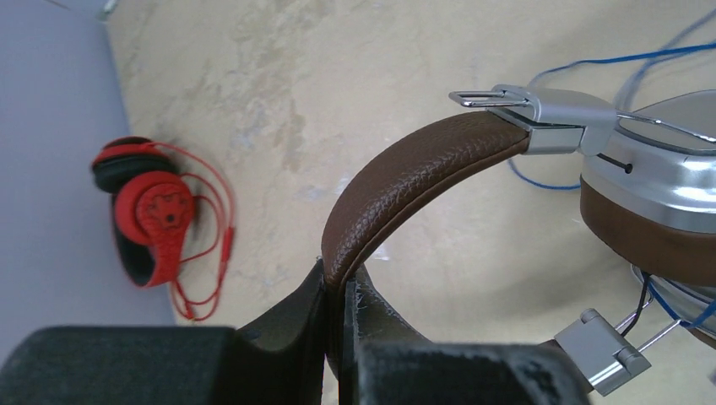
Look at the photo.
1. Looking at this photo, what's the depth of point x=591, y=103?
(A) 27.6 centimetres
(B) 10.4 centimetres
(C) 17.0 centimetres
B
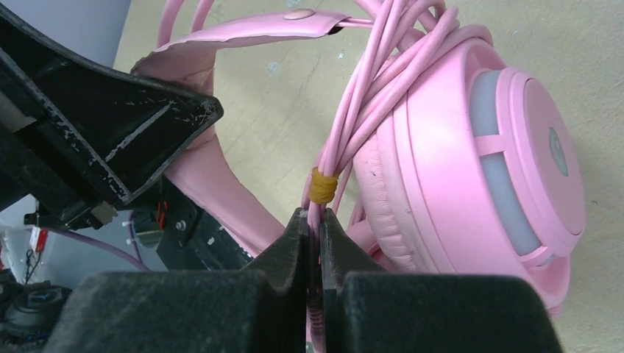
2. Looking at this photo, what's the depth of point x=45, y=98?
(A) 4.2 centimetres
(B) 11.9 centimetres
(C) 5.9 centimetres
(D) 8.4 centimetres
B
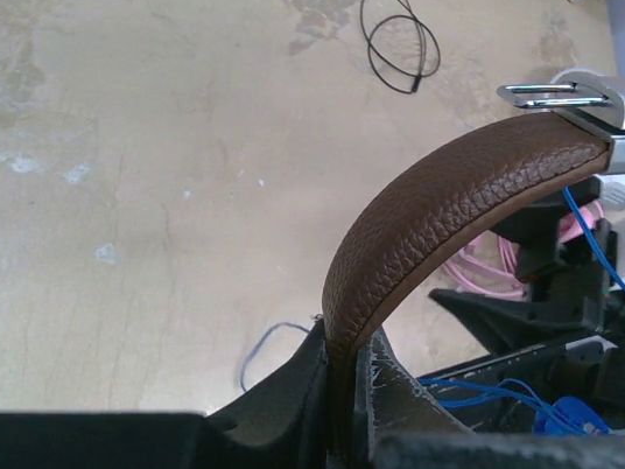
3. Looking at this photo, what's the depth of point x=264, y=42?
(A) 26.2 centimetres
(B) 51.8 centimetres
B
